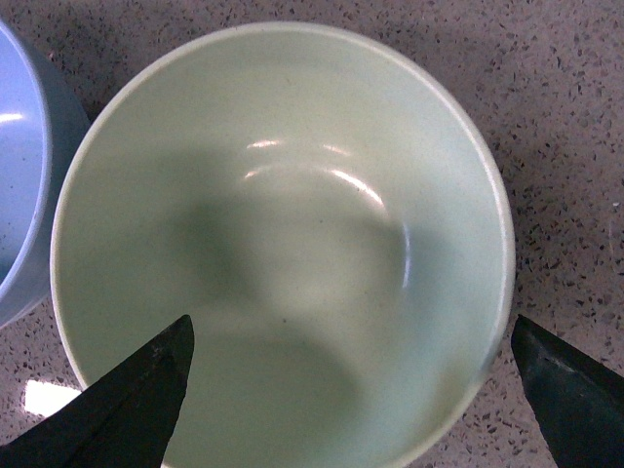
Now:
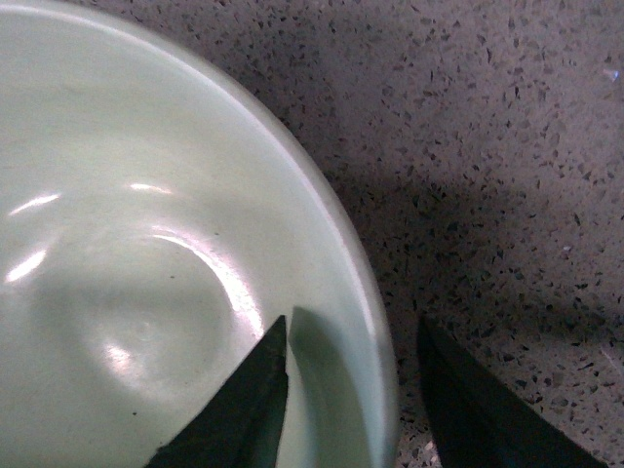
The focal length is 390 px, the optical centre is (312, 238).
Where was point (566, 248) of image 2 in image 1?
[615, 204]
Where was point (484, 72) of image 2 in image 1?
[554, 74]
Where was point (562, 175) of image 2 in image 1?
[613, 151]
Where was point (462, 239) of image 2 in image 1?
[536, 197]
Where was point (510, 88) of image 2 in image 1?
[574, 86]
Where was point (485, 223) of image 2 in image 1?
[554, 186]
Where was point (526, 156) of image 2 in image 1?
[586, 137]
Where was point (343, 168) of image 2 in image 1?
hidden
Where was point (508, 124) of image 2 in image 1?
[572, 113]
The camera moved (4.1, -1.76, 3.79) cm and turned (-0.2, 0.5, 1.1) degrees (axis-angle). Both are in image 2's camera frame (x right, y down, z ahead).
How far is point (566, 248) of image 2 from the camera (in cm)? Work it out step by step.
Same point in image 1: (615, 204)
Lens distortion: small
Corrected for the turn = (615, 204) rotated by (0.2, -0.5, -1.1) degrees = (609, 197)
Disparity in y = 197 - 248 = -51 px
Pixels from centre = 197 - 238 = -41 px
Depth = (focal length * move down - pixels from centre * move ahead) / disparity = (390 * (-1.76) - (-41) * 3.79) / (-51) = (-686.4 - (-155.39)) / (-51) = -531.01 / (-51) = 10.4 cm
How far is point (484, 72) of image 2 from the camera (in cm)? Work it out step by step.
Same point in image 1: (554, 74)
Lens distortion: small
Corrected for the turn = (554, 74) rotated by (0.2, -0.5, -1.1) degrees = (546, 69)
Disparity in x = 546 - 484 = 62 px
Pixels from centre = 546 - 312 = 234 px
Depth = (focal length * move right - pixels from centre * move ahead) / disparity = (390 * 4.1 - 234 * 3.79) / 62 = (1599 - 886.86) / 62 = 712.14 / 62 = 11.5 cm
